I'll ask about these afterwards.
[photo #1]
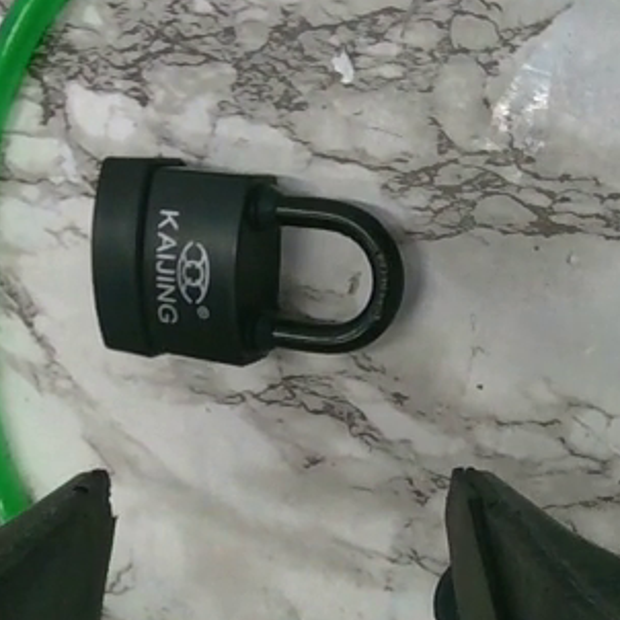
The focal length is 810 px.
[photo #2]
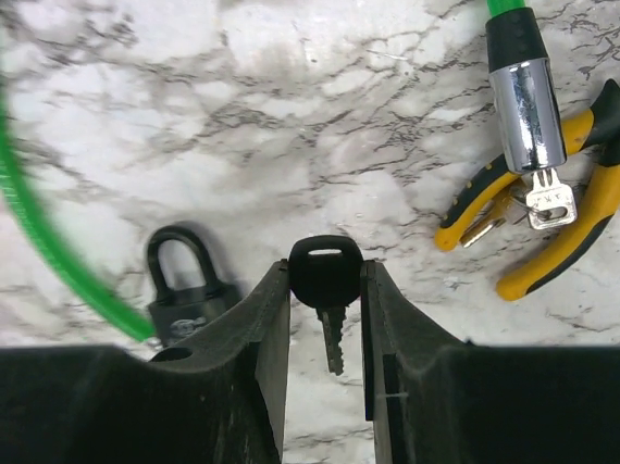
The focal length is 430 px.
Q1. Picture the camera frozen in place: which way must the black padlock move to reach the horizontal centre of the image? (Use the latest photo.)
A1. Right

